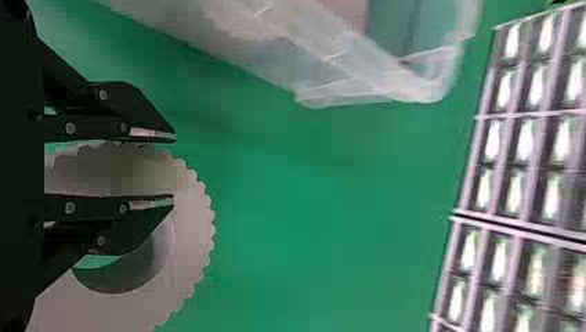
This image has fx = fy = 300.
Operator: Which of these two is further from the camera: the surface at x=398, y=223, the surface at x=463, y=116?
Robot: surface at x=463, y=116
Operator: Which of these two is further from the camera: the surface at x=307, y=43, the surface at x=418, y=192?
Robot: surface at x=418, y=192
Operator: Which of these two is further from the camera: the surface at x=402, y=49, the surface at x=438, y=275?
Robot: surface at x=438, y=275
Operator: how about the surface at x=383, y=191, is it farther than 50 cm from the camera
Write 1 for yes and 0 for no.
Robot: 0
Operator: The surface at x=402, y=49 to the surface at x=307, y=43, how far (cm)?
Robot: 13.1
